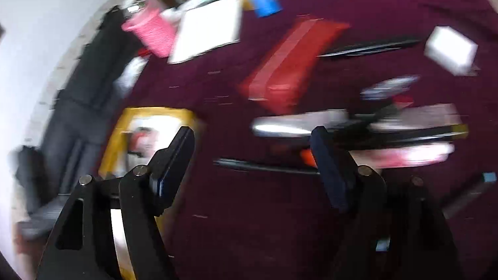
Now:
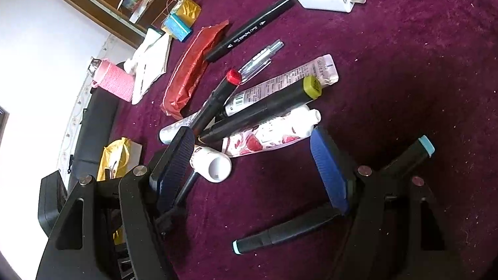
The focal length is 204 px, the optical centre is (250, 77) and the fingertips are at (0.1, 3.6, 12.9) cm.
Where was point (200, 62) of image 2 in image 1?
[315, 56]
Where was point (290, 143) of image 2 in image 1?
[425, 164]
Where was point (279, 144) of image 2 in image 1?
[420, 164]
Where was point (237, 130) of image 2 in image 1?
[385, 147]
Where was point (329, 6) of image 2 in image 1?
[445, 62]
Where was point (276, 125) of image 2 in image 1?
[421, 150]
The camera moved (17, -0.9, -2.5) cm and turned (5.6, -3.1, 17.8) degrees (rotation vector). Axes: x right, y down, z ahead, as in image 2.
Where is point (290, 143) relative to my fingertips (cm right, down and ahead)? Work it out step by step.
Match in image 1: (425, 164)
Lens distortion: too large to triangulate
Depth ≈ 14.0 cm
Right of the camera ≈ 2.9 cm
Down from the camera ≈ 4.7 cm
Offset = (right, down, depth) - fingertips = (2.9, 4.7, 14.0) - (0.1, 3.6, 12.9) = (2.8, 1.1, 1.1) cm
Would closing now pinch that exact spot? maybe
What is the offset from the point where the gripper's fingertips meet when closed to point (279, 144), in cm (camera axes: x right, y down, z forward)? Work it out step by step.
Match in image 1: (420, 164)
Lens distortion: too large to triangulate
Depth ≈ 14.2 cm
Right of the camera ≈ 2.1 cm
Down from the camera ≈ 4.9 cm
Offset = (right, down, depth) - fingertips = (2.1, 4.9, 14.2) - (0.1, 3.6, 12.9) = (2.0, 1.3, 1.3) cm
Would closing now pinch that exact spot? maybe
